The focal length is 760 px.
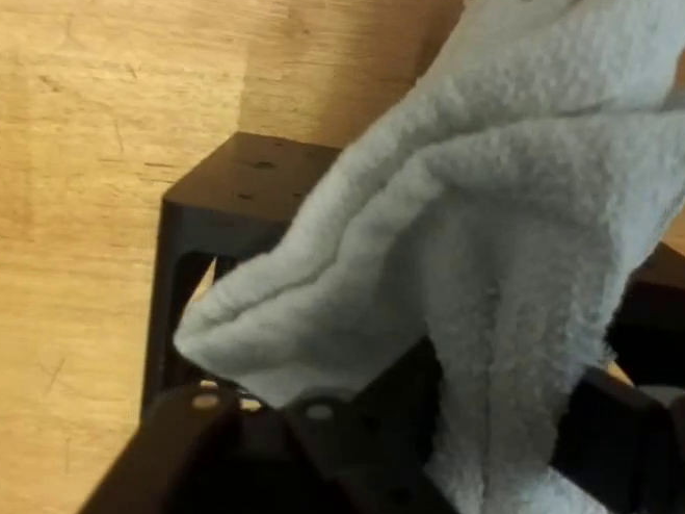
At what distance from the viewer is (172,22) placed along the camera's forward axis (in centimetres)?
28.6

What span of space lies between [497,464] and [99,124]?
8.52 inches

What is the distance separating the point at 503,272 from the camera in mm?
143

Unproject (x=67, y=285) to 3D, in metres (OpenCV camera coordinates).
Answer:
(-0.114, 0.012, 0.314)

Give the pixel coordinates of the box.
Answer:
[267,173]

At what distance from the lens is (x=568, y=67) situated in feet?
0.428

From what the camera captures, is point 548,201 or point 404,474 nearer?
point 404,474

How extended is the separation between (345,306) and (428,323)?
1.7cm

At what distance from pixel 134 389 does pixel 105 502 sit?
0.236 m

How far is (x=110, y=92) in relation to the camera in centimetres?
29.3

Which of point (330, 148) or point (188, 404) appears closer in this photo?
point (188, 404)

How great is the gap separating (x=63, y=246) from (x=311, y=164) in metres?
0.123

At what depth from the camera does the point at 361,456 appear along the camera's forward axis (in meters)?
0.105

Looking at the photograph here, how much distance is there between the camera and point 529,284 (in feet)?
0.460

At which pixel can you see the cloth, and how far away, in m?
[501,187], 0.137 m

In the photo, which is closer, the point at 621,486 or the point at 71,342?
the point at 621,486

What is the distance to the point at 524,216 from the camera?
0.458 ft

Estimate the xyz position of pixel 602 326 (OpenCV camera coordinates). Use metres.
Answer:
(0.048, 0.013, 0.140)

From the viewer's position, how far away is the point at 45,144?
29.8 centimetres
